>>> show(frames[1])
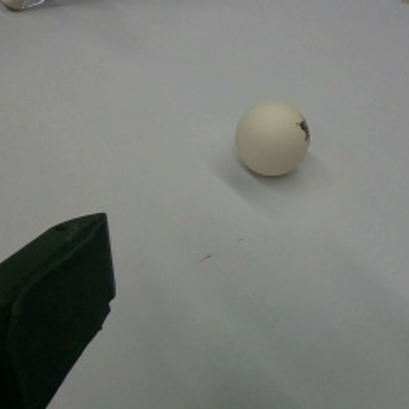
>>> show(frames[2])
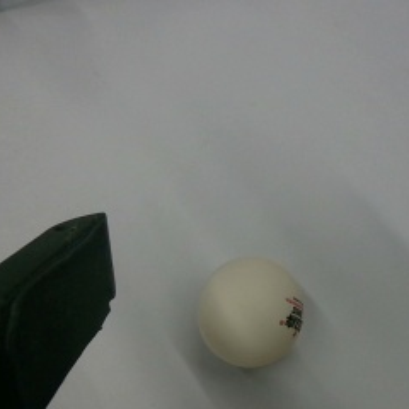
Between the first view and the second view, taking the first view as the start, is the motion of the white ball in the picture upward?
no
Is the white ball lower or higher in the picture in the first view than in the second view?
higher
